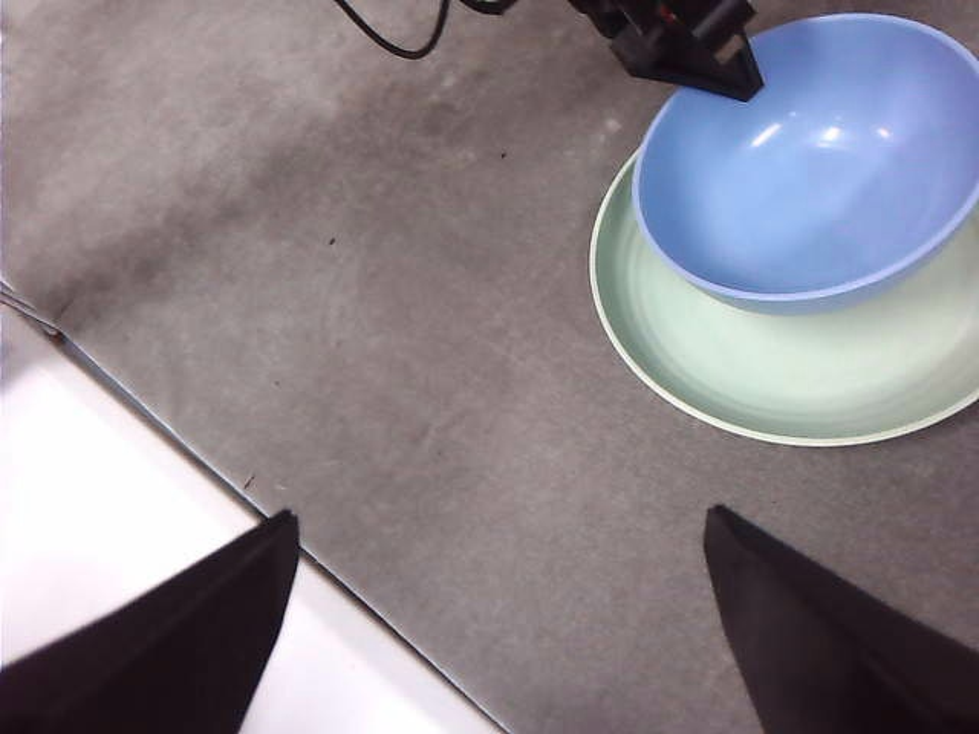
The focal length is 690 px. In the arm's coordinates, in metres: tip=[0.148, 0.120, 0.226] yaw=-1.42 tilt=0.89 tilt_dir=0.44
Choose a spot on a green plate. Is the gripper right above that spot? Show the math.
Green plate: at (765, 383)
Spot straight below the gripper: (659, 642)
Error right in the image ≈ 0.061 m
Error up in the image ≈ 0.111 m
Image right, in the arm's axes = (cos(yaw), sin(yaw)) = (cos(-1.42), sin(-1.42)) = (0.150, -0.989)
Image up, in the arm's axes = (-sin(yaw), cos(yaw)) = (0.989, 0.150)
Move = error right × image right + error up × image up = 0.061 × (0.150, -0.989) + 0.111 × (0.989, 0.150) = (0.119, -0.044) m
Goal = tip + move = (0.148, 0.120) + (0.119, -0.044) = (0.267, 0.076) m
Distance to move = √(0.119² + (-0.044)²) = 0.127 m
Lined up (within 0.02 m)? 0.127 ≥ 0.02, so no
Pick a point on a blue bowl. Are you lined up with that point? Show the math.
Blue bowl: at (813, 155)
Spot straight below the gripper: (659, 642)
Error right in the image ≈ 0.099 m
Error up in the image ≈ 0.216 m
Image right, in the arm's axes = (cos(yaw), sin(yaw)) = (cos(-1.42), sin(-1.42)) = (0.150, -0.989)
Image up, in the arm's axes = (-sin(yaw), cos(yaw)) = (0.989, 0.150)
Move = error right × image right + error up × image up = 0.099 × (0.150, -0.989) + 0.216 × (0.989, 0.150) = (0.228, -0.066) m
Goal = tip + move = (0.148, 0.120) + (0.228, -0.066) = (0.376, 0.054) m
Distance to move = √(0.228² + (-0.066)²) = 0.237 m
Lined up (within 0.02 m)? 0.237 ≥ 0.02, so no
